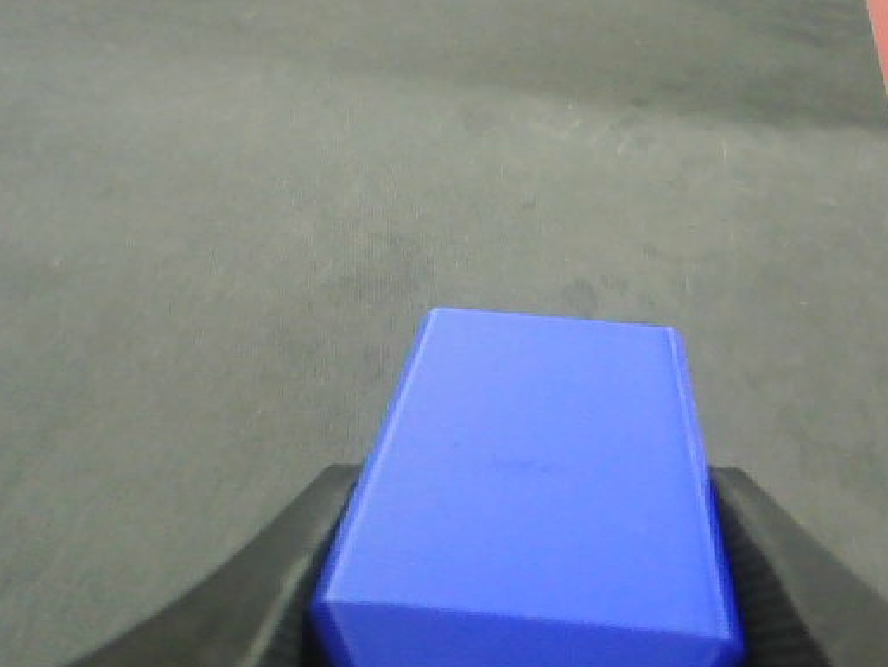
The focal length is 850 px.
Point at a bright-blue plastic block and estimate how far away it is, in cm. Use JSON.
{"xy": [524, 602], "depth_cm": 9.1}
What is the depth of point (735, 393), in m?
0.41
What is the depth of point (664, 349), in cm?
14.5
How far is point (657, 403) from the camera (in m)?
0.13
